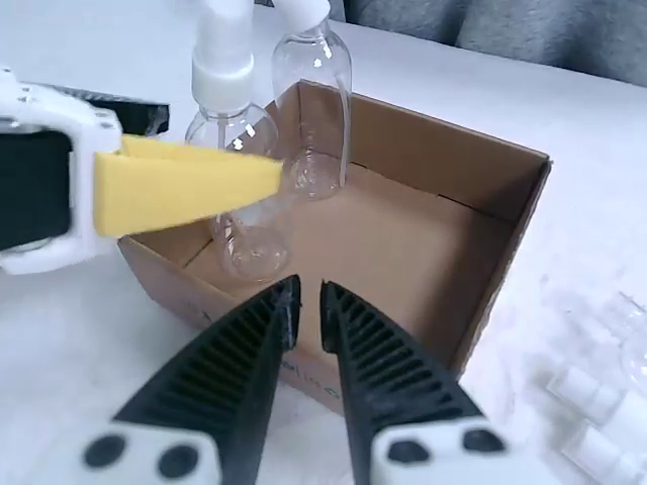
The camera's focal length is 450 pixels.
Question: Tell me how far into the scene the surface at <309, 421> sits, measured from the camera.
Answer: 21.4 centimeters

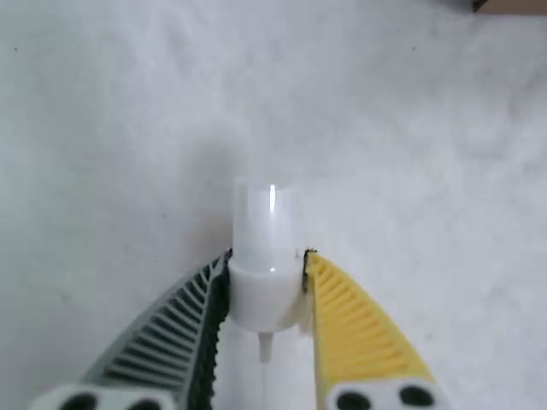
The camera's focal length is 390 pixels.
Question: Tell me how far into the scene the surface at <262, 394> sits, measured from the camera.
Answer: 16.2 centimeters

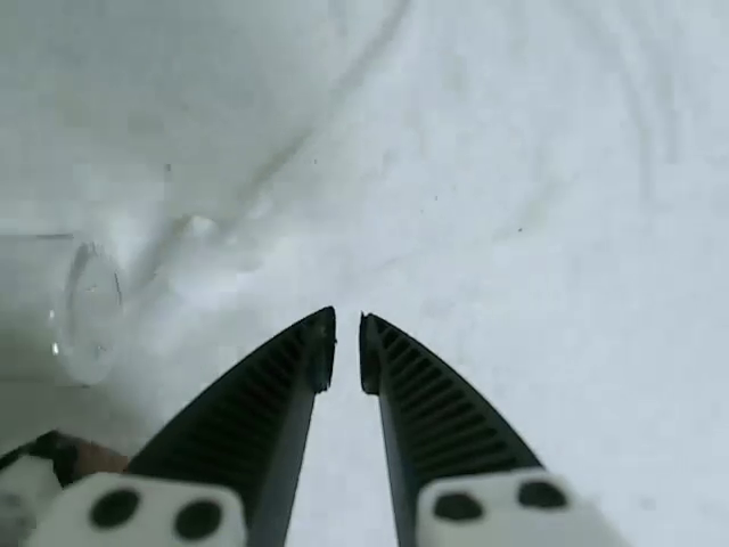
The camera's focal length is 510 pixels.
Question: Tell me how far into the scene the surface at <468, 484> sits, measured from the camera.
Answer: 7.9 centimeters

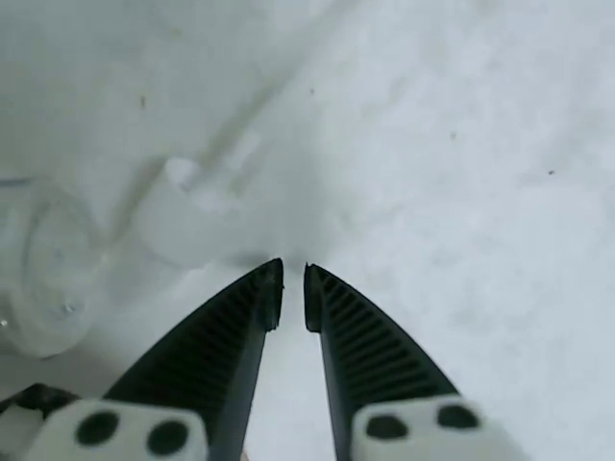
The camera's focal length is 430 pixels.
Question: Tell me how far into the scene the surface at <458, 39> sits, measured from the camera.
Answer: 11.1 centimeters

